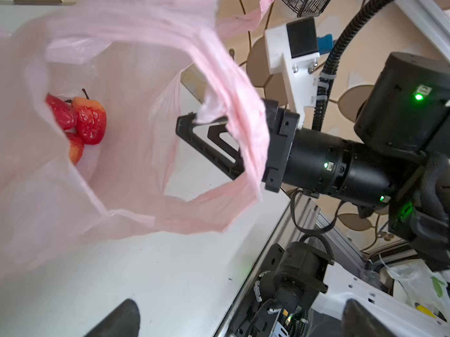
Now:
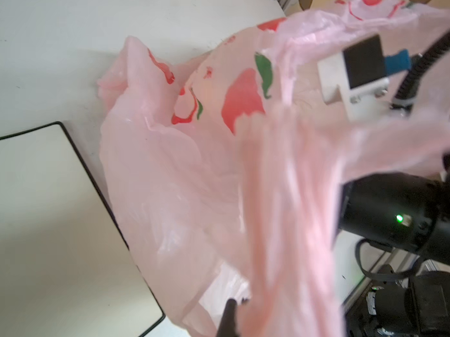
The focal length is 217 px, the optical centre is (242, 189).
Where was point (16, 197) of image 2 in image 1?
out of view
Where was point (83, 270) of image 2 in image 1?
out of view
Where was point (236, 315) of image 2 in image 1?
moved
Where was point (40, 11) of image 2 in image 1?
out of view
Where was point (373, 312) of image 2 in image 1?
[260, 299]
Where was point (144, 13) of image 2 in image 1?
out of view
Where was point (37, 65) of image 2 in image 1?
out of view
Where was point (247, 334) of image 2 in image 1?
moved
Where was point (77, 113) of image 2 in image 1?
out of view
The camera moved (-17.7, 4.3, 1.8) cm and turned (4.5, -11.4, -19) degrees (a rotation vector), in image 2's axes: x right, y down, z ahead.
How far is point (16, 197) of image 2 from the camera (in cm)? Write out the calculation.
Match in image 1: out of view, so can't triangulate
Depth by eye ≈ 19.7 cm
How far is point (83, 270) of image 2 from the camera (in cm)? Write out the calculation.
Match in image 1: out of view, so can't triangulate
Depth by eye ≈ 20.1 cm
